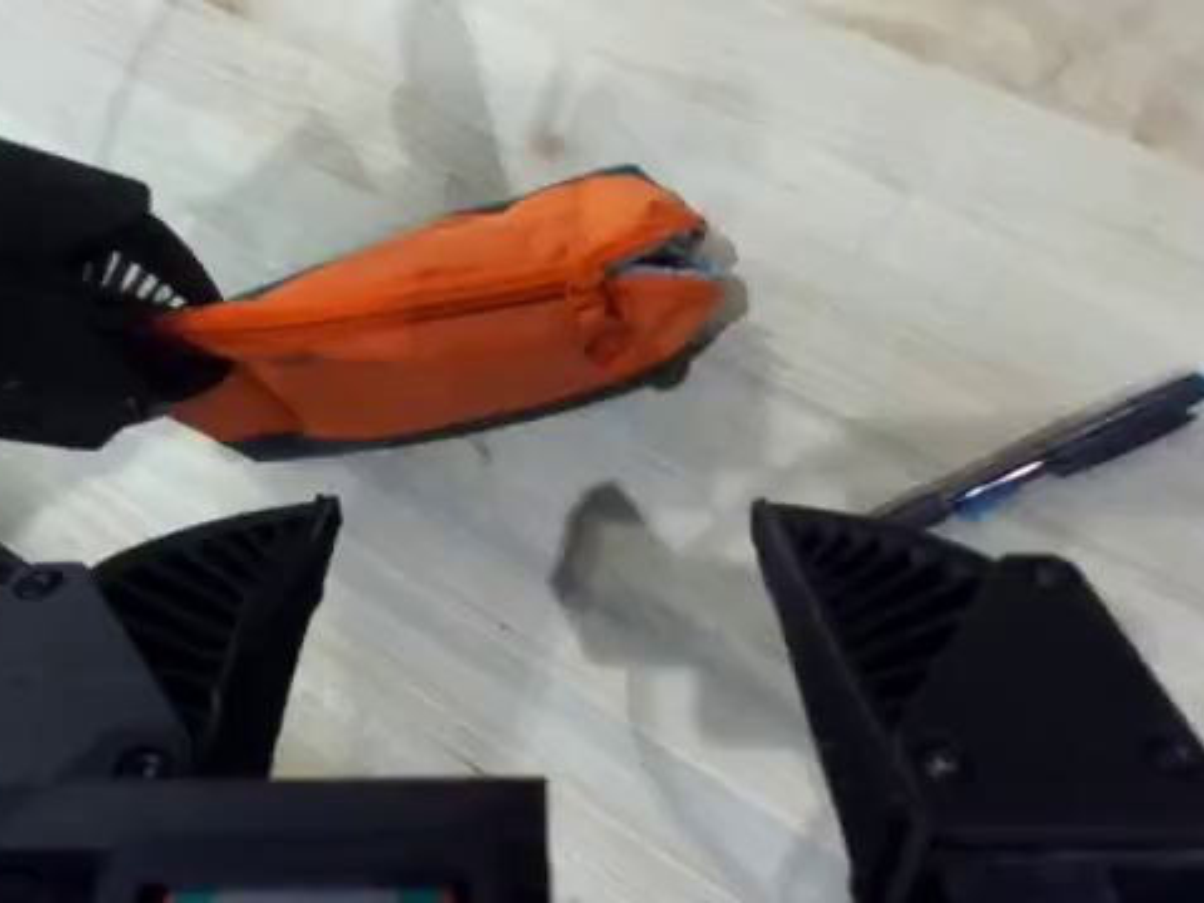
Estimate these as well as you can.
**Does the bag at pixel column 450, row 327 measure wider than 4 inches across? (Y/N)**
N

